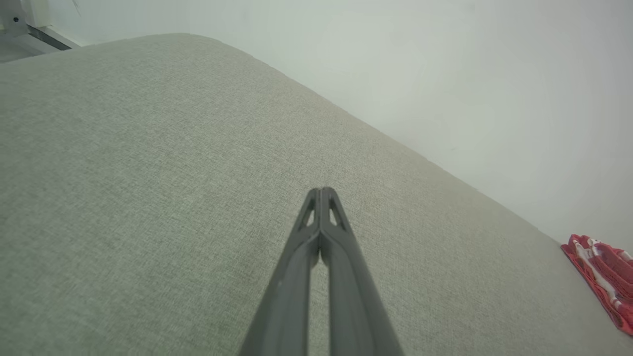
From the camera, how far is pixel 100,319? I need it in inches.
4.6 in or so.
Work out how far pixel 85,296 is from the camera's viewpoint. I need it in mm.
The camera is 118 mm from pixel 85,296.
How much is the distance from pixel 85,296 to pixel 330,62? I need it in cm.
They're about 57.6 cm apart.
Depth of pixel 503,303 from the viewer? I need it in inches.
9.7 in, roughly.
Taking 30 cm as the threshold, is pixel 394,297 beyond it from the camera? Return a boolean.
false
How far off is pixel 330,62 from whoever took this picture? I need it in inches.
Somewhere near 21.6 in.
